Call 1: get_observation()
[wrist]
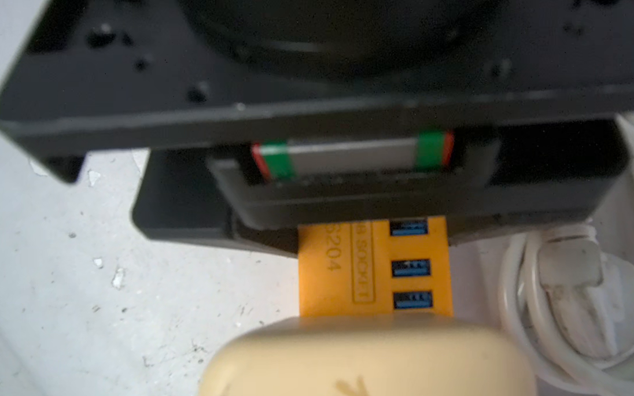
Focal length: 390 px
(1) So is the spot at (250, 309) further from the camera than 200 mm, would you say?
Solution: No.
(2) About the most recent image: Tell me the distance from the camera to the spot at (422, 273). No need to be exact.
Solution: Around 104 mm.
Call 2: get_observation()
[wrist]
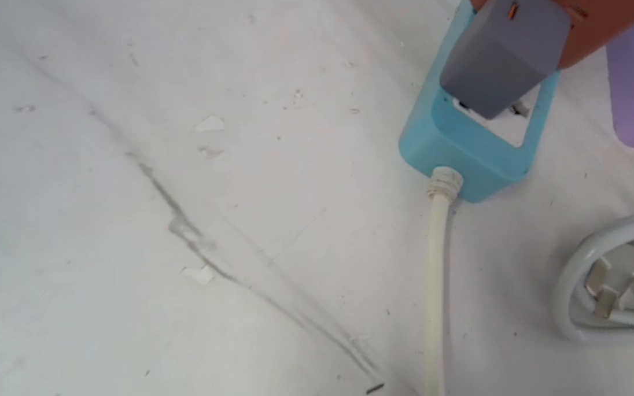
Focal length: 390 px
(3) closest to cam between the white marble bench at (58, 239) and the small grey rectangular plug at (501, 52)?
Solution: The small grey rectangular plug.
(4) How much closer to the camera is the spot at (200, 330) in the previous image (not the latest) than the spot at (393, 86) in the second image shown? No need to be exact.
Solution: 25 mm.
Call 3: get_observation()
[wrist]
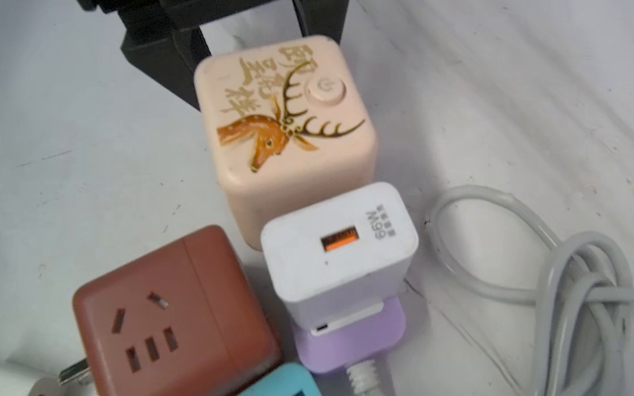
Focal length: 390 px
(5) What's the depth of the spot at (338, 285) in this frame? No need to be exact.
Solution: Around 131 mm.
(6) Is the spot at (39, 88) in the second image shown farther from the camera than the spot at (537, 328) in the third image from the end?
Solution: Yes.
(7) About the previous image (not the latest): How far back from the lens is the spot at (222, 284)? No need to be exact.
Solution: Around 149 mm.
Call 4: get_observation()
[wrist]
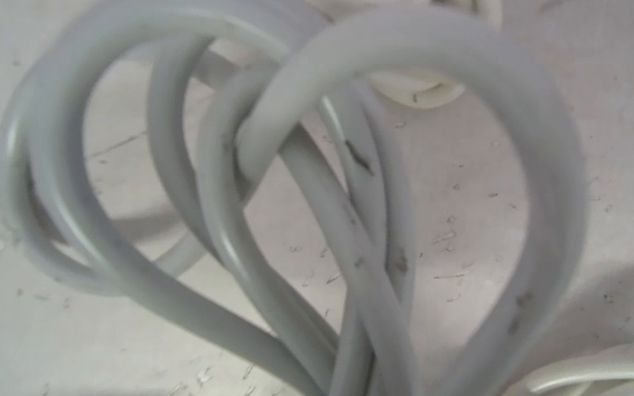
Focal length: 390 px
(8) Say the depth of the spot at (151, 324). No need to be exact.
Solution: Around 132 mm.
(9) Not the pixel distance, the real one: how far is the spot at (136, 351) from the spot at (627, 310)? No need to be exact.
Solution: Around 178 mm.
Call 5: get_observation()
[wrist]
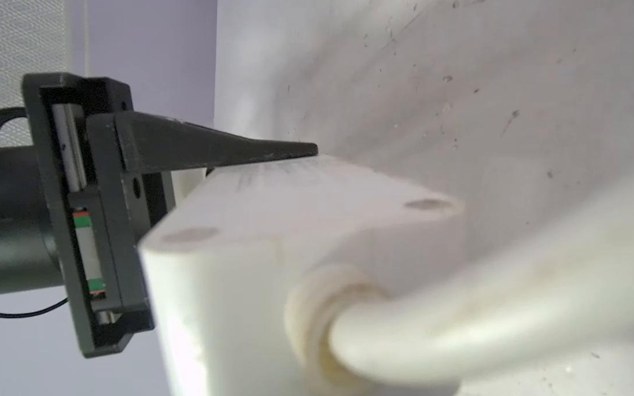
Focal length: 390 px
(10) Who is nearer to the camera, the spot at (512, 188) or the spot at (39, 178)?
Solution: The spot at (512, 188).
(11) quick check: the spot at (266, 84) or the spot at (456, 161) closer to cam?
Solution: The spot at (456, 161).
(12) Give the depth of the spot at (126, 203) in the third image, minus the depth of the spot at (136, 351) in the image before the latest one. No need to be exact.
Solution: 100 mm.
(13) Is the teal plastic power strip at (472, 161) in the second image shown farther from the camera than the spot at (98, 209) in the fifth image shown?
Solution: No.
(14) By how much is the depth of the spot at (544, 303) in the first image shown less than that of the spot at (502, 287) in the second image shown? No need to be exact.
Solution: 39 mm.
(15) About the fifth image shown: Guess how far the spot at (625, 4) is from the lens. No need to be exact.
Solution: Around 98 mm.
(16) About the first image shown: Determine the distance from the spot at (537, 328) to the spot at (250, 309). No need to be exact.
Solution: Around 109 mm.
